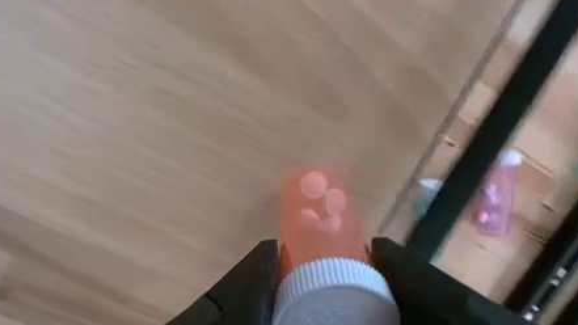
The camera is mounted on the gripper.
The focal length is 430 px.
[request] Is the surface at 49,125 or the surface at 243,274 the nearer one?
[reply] surface at 243,274
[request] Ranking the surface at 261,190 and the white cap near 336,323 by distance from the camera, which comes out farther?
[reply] surface at 261,190
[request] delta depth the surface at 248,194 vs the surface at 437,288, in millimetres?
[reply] 64
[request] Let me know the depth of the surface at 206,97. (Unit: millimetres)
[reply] 131
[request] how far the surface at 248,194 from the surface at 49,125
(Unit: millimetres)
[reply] 63
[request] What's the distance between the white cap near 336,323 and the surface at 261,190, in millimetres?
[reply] 67
